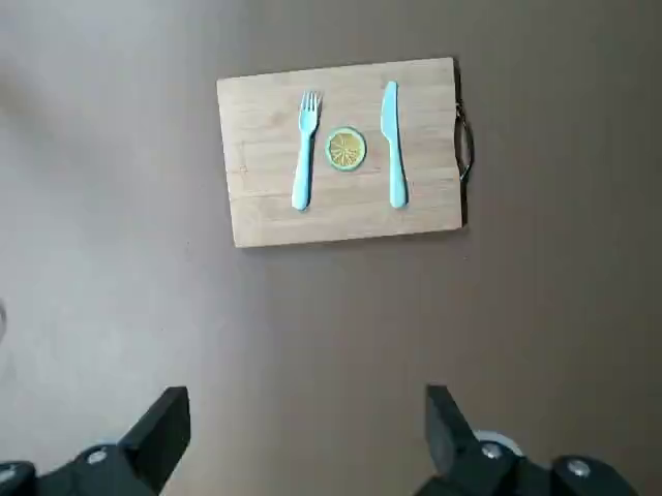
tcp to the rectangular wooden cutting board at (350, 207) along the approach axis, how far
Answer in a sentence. Counting only the direction the gripper points, the rectangular wooden cutting board at (350, 207) is ahead of the jaw tips by 43.5 cm.
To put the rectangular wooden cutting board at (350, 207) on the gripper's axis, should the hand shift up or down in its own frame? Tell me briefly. Go up.
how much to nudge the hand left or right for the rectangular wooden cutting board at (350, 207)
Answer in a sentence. The left/right displacement of the rectangular wooden cutting board at (350, 207) relative to the tool tip is 3.2 cm right.
